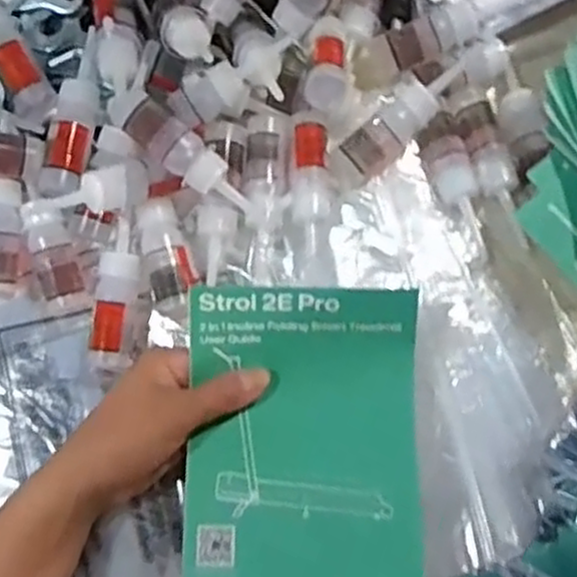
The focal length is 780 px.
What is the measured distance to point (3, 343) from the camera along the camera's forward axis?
1.556ft

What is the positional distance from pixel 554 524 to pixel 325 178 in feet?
2.370

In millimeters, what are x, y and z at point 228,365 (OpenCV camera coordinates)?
(-33, 42, 427)

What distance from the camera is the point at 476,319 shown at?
0.477 meters

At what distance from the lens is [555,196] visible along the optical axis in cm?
45.6

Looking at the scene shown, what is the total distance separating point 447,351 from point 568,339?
77mm

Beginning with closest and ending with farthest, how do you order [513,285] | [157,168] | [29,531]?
[29,531]
[157,168]
[513,285]

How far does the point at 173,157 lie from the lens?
443mm

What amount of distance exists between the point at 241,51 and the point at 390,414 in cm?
23.4

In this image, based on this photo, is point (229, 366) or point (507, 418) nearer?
point (229, 366)

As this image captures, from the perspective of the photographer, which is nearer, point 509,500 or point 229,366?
point 229,366

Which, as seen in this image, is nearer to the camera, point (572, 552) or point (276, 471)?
point (276, 471)

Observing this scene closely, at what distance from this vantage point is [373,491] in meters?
0.412

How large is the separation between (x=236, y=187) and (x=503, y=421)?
215 millimetres

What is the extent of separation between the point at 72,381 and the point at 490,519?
26.7cm

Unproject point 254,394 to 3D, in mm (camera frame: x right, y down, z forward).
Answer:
(-18, 57, 420)

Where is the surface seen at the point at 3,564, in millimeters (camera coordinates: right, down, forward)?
(-152, 147, 408)

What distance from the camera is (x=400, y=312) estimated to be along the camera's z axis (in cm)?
42.7

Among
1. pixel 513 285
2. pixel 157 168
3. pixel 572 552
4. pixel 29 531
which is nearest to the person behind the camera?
pixel 29 531

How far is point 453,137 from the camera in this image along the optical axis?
0.493 meters

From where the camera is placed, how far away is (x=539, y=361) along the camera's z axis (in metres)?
0.480

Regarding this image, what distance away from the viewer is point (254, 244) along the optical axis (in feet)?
1.557

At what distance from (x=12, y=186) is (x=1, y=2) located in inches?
4.67
